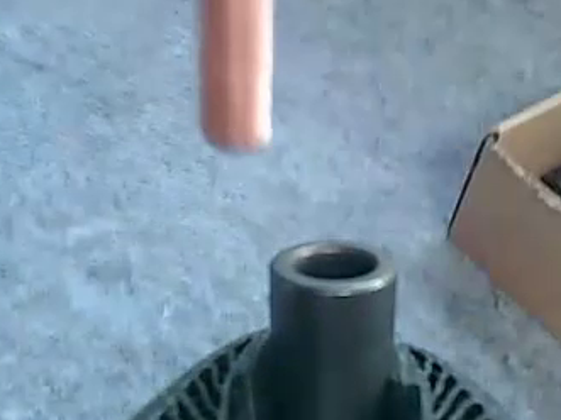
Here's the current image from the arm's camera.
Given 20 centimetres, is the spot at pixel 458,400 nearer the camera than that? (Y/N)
Y
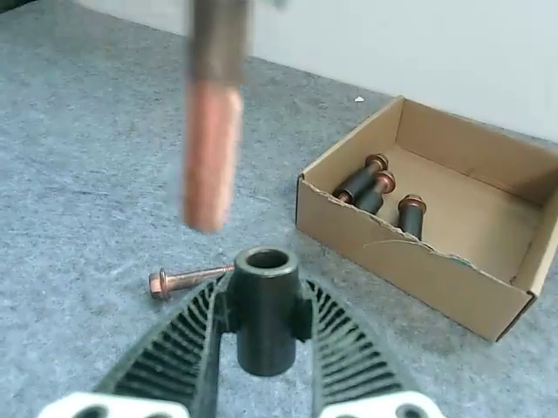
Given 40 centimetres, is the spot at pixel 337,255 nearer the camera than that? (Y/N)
Y
